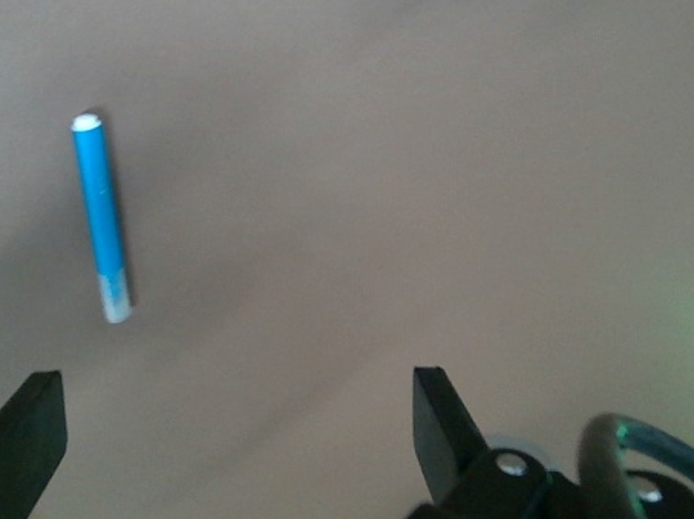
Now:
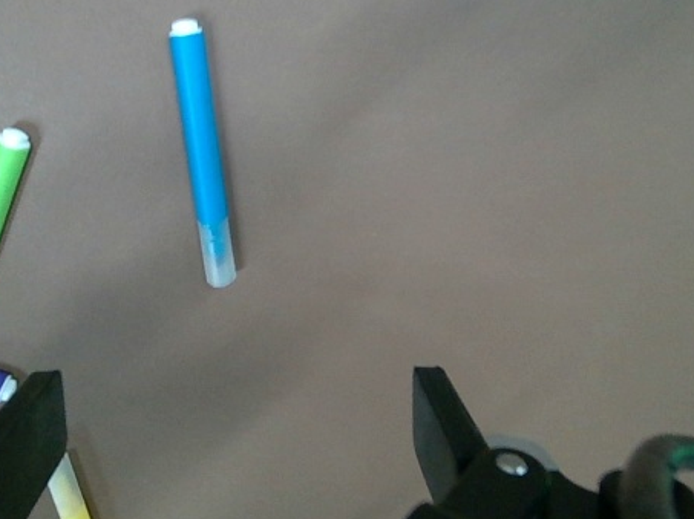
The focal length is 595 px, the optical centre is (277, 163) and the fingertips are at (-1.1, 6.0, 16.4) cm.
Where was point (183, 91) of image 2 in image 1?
[83, 171]
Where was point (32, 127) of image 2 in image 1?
out of view
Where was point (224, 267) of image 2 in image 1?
[120, 308]
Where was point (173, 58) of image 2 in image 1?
[75, 146]
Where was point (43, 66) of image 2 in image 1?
out of view
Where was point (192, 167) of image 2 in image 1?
[92, 232]
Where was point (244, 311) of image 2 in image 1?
[137, 340]
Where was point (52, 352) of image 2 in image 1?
out of view
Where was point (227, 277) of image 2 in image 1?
[122, 315]
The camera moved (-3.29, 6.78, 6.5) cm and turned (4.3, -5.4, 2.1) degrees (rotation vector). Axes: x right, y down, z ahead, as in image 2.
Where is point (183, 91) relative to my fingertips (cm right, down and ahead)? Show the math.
Same point in image 1: (83, 171)
Lens distortion: small
Corrected for the turn = (83, 171) rotated by (-4.3, 5.4, -2.1) degrees = (144, 221)
Shift in y = 221 - 91 = 130 px
Pixels from centre = 221 - 163 = 58 px
Depth = (focal length * move down - pixels from centre * move ahead) / shift = (595 * 6.78 - 58 * 6.5) / 130 = (4034.1 - 377) / 130 = 3657.1 / 130 = 28.1 cm
Right of the camera = (x - centre x) * depth / focal length = (183 - 277) * 28.1 / 595 = -4.4 cm
Down from the camera = (y - centre y) * depth / focal length = (91 - 163) * 28.1 / 595 = -3.4 cm
From the fingertips = (right, down, depth) - fingertips = (-4.4, -3.4, 28.1) - (-1.1, 6.0, 16.4) = (-3.3, -9.4, 11.7) cm
Would the fingertips close on that exact spot? no
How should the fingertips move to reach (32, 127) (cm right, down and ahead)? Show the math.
Same point in image 1: out of view, so can't triangulate
Depth ~ 28.8 cm
Right of the camera = (x - centre x) * depth / focal length = (32 - 277) * 28.8 / 595 = -11.9 cm
Down from the camera = (y - centre y) * depth / focal length = (127 - 163) * 28.8 / 595 = -1.7 cm
From the fingertips = (right, down, depth) - fingertips = (-11.9, -1.7, 28.8) - (-1.1, 6.0, 16.4) = (-10.8, -7.7, 12.4) cm
Would the fingertips close on that exact spot? no
